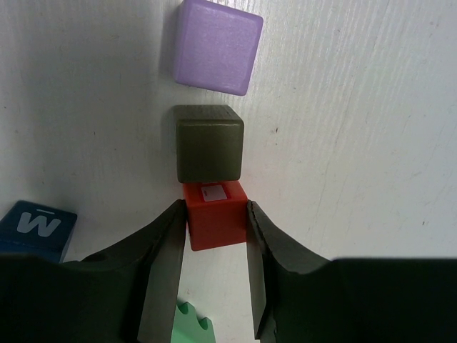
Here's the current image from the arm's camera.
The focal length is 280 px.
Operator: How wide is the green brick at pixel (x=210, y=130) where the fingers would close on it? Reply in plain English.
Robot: Around 2.8 cm, I'd say.
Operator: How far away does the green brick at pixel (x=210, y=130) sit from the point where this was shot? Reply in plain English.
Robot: Approximately 11.8 cm.
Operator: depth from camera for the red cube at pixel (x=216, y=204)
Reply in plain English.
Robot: 13.4 cm, roughly.
